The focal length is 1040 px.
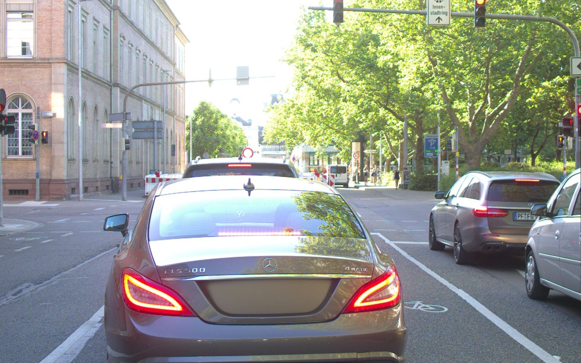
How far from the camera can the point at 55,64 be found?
44273 millimetres

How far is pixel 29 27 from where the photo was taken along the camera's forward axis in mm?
44534

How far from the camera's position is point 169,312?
5.73m

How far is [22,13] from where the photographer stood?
45.0 metres

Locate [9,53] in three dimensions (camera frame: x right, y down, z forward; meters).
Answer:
(-11.93, -5.25, 44.30)

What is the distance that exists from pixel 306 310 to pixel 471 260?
10.7 m

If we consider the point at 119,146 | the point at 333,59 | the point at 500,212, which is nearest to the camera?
the point at 500,212

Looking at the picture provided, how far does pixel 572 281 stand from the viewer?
10546 mm

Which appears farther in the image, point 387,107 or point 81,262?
point 387,107

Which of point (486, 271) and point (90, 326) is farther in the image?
point (486, 271)

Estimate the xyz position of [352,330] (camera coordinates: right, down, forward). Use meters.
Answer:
(0.36, 0.85, 5.79)

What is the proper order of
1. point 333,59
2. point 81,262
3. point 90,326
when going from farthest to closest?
point 333,59 > point 81,262 > point 90,326

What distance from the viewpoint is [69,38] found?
145ft

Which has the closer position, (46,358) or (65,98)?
(46,358)

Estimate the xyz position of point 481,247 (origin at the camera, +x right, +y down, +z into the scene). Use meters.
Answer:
(2.88, 1.04, 15.46)

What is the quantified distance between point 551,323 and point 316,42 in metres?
60.6

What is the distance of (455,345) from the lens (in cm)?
896

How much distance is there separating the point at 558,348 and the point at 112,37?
156 feet

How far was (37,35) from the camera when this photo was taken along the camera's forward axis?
50.3 m

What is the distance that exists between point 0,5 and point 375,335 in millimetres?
41396

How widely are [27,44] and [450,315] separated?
37.2 m

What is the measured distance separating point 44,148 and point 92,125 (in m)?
5.49

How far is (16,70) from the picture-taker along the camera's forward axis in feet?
145
